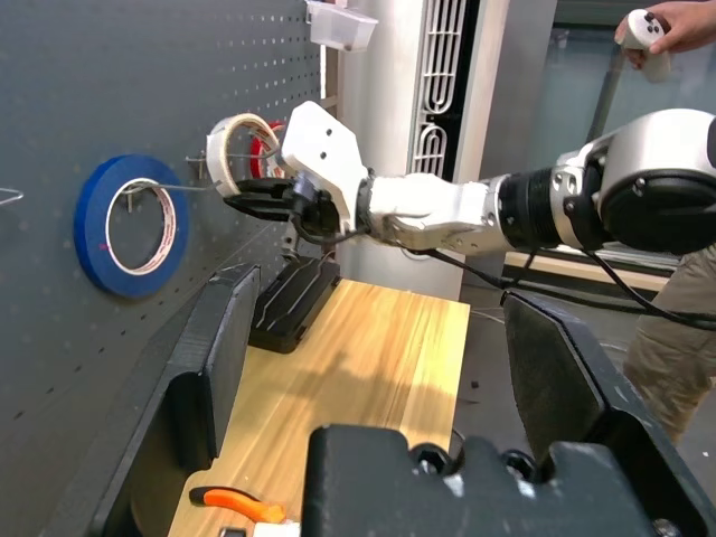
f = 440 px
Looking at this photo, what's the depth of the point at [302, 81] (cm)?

65.7 cm from the camera.

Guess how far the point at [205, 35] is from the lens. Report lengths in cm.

Around 43.9 cm.

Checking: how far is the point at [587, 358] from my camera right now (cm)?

Estimated at 8.7 cm.

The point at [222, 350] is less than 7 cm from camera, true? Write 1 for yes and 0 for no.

0

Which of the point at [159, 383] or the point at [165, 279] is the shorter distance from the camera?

Should be the point at [159, 383].

